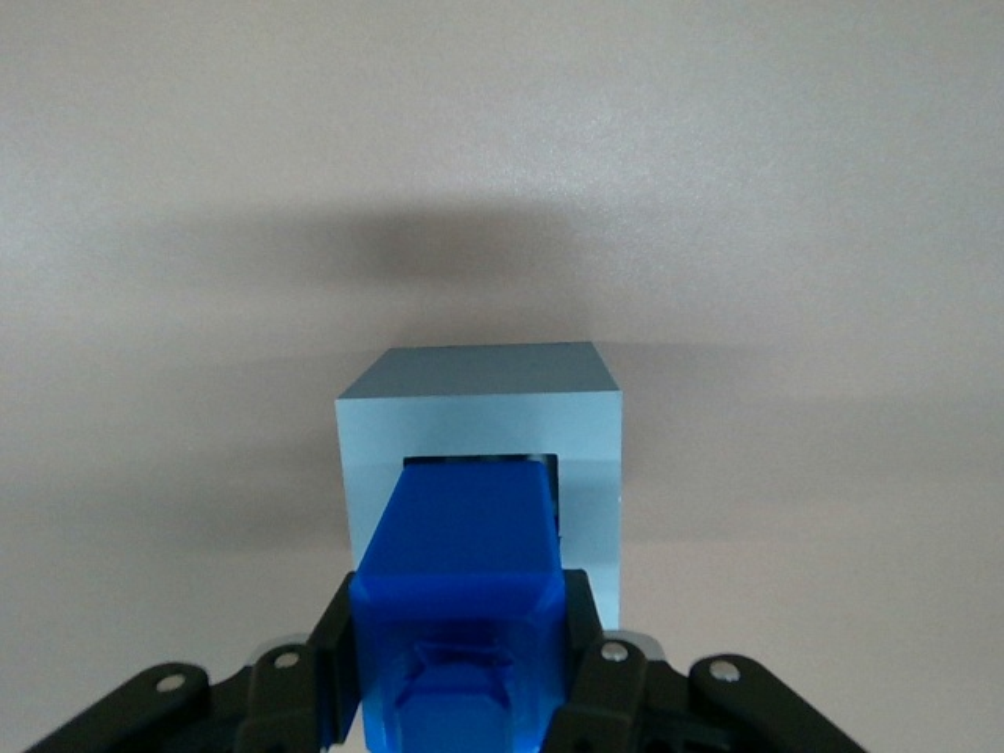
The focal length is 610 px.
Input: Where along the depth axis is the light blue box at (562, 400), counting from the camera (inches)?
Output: About 7.5 inches from the camera.
